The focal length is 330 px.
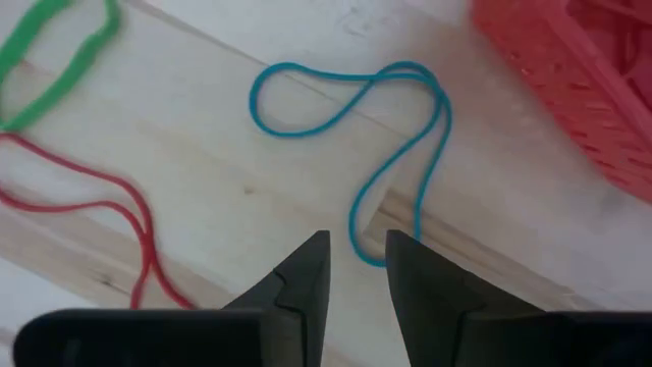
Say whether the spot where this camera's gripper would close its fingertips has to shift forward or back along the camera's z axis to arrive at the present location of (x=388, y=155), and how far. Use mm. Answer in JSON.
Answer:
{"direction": "forward", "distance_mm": 25}

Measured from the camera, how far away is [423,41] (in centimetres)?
12.6

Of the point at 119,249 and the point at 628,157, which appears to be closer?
the point at 628,157

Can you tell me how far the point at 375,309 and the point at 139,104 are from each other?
0.440ft

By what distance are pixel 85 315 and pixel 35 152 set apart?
0.506 feet

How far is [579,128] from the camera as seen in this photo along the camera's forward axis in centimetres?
11.6

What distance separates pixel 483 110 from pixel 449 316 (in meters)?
0.093

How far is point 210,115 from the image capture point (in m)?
0.137

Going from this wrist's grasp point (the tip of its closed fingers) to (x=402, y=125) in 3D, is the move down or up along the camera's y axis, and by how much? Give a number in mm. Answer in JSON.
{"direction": "up", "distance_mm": 42}

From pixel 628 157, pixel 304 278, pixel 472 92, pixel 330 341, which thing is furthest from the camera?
pixel 330 341

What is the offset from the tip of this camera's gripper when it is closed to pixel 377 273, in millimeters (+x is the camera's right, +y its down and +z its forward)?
(11, 19, 34)

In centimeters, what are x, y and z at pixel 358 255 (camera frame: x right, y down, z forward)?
(1.3, 3.0, 14.2)

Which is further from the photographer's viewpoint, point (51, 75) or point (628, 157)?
point (51, 75)

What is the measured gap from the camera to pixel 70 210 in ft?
0.491

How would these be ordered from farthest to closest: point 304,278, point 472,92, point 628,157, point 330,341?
point 330,341 → point 472,92 → point 628,157 → point 304,278

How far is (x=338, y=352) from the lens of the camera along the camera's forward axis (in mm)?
150

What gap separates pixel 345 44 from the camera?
12.9cm

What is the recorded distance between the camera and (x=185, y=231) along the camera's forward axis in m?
0.147

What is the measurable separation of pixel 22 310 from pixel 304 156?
0.518ft

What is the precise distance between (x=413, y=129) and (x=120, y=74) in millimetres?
123

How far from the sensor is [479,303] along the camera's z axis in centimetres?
6.1

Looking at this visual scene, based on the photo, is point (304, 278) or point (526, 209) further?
point (526, 209)

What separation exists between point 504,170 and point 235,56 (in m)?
0.117

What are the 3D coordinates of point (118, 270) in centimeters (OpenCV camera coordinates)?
(-9.7, 3.9, 15.3)

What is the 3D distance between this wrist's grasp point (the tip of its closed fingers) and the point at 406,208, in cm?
3.7

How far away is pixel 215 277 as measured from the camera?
0.149m

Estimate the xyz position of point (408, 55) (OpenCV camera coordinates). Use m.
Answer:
(0.031, -0.050, 0.128)
